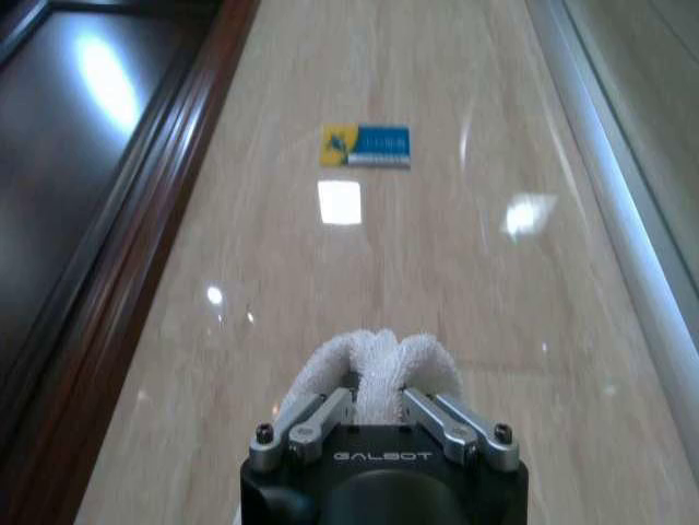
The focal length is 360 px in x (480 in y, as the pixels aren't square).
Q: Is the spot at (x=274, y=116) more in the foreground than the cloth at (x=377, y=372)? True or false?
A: false
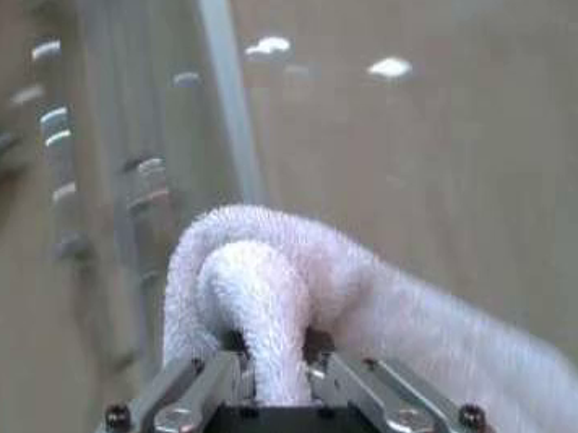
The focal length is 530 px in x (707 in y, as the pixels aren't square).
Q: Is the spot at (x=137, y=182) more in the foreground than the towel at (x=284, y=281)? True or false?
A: false
